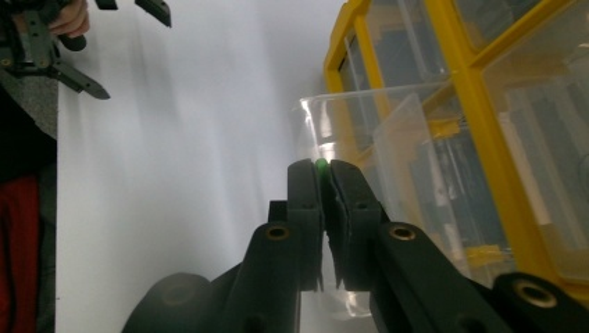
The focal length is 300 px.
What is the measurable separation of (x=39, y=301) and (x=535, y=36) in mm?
526

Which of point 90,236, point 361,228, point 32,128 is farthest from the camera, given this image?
point 32,128

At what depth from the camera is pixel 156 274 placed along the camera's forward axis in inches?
12.33

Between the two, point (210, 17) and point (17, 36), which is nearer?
point (17, 36)

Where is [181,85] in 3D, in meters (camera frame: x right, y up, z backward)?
(-0.139, 0.099, -0.371)

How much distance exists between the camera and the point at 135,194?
0.330m

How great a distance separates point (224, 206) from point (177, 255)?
71mm

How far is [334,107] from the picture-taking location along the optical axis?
18.4 cm

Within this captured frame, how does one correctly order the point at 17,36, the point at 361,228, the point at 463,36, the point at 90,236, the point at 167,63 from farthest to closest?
the point at 167,63 > the point at 90,236 > the point at 17,36 > the point at 463,36 > the point at 361,228

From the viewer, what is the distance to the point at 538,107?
14.4 centimetres

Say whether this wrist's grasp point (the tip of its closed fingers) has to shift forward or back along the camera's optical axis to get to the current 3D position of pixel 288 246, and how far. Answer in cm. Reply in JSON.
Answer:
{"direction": "back", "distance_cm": 4.7}

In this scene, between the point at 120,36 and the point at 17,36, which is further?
the point at 120,36

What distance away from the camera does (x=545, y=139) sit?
0.142 meters

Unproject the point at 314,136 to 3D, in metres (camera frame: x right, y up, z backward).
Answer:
(0.011, 0.016, -0.163)

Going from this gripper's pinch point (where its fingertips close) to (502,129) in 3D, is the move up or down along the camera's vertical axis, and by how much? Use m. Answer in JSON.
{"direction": "up", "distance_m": 0.026}

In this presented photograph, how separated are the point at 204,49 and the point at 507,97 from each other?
0.344 m

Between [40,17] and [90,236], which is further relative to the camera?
[90,236]

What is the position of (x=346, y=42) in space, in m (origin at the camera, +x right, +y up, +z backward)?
(0.054, 0.128, -0.311)

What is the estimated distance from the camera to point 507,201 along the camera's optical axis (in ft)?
0.503

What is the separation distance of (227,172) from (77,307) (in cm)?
19.8

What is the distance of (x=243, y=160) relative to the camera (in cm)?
35.8

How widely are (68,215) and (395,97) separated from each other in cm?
33.9

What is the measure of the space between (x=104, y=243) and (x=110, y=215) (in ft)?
0.095

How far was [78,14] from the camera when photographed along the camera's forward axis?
0.964ft

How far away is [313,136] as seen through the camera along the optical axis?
6.41 inches

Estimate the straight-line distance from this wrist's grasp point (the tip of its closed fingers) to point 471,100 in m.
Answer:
0.115

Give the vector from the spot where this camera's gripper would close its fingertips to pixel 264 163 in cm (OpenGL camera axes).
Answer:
(-4.4, 1.0, -24.8)
